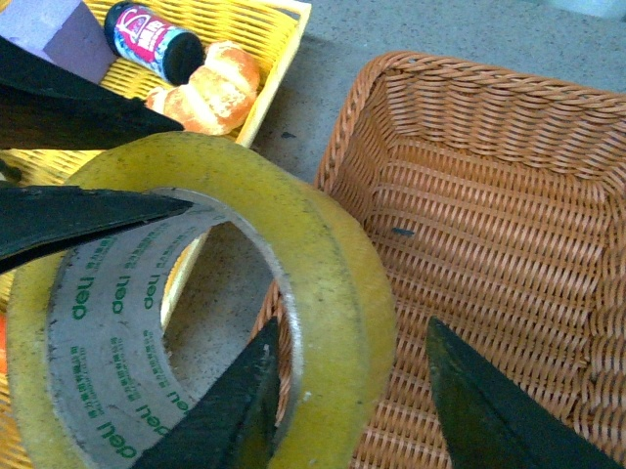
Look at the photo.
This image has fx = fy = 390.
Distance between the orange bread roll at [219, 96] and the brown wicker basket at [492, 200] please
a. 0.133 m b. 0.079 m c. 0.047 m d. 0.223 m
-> d. 0.223 m
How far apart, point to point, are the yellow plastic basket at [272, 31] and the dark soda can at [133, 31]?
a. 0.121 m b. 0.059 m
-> a. 0.121 m
